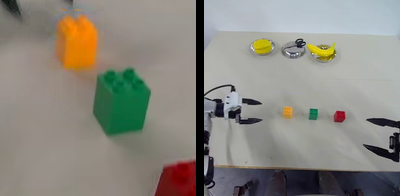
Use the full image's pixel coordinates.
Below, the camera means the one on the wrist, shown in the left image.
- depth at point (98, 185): 0.24 m.
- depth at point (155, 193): 0.22 m.
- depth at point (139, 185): 0.24 m.
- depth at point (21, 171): 0.24 m.
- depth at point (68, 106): 0.31 m.
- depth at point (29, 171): 0.24 m.
